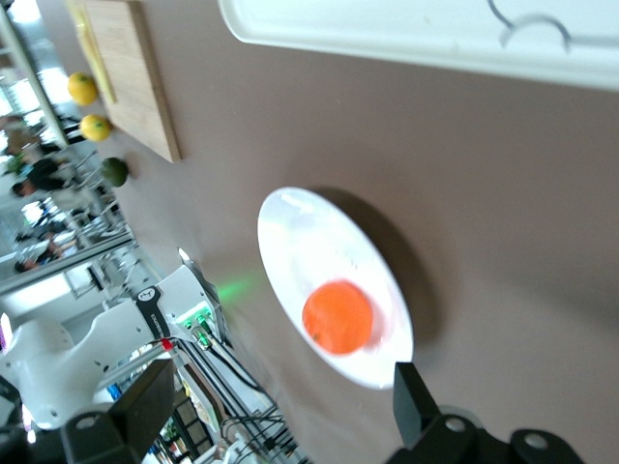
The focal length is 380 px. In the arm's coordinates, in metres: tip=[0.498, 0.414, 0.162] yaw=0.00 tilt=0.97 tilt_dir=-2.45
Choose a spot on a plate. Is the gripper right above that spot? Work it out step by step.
Plate: pixel (312, 246)
Where the gripper would land: (475, 220)
Error right in the image: about -0.154 m
Error up in the image: about -0.115 m
Image right, in the arm's axes = (cos(yaw), sin(yaw)) = (cos(0.00), sin(0.00)) = (1.000, 0.000)
Image up, in the arm's axes = (-sin(yaw), cos(yaw)) = (0.000, 1.000)
Move = error right * image right + error up * image up = -0.154 * (1.000, 0.000) + (-0.115) * (0.000, 1.000) = (-0.154, -0.115) m
New position = tip + move = (0.498, 0.414) + (-0.154, -0.115) = (0.344, 0.299) m
Distance to move = sqrt((-0.154)^2 + (-0.115)^2) = 0.192 m
Lined up (within 0.02 m)? 0.192 >= 0.02, so no
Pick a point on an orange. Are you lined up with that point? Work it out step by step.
Orange: pixel (338, 318)
Where the gripper would land: (475, 220)
Error right in the image: about -0.077 m
Error up in the image: about -0.136 m
Image right, in the arm's axes = (cos(yaw), sin(yaw)) = (cos(0.00), sin(0.00)) = (1.000, 0.000)
Image up, in the arm's axes = (-sin(yaw), cos(yaw)) = (0.000, 1.000)
Move = error right * image right + error up * image up = -0.077 * (1.000, 0.000) + (-0.136) * (0.000, 1.000) = (-0.077, -0.136) m
New position = tip + move = (0.498, 0.414) + (-0.077, -0.136) = (0.421, 0.278) m
Distance to move = sqrt((-0.077)^2 + (-0.136)^2) = 0.156 m
Lined up (within 0.02 m)? 0.156 >= 0.02, so no
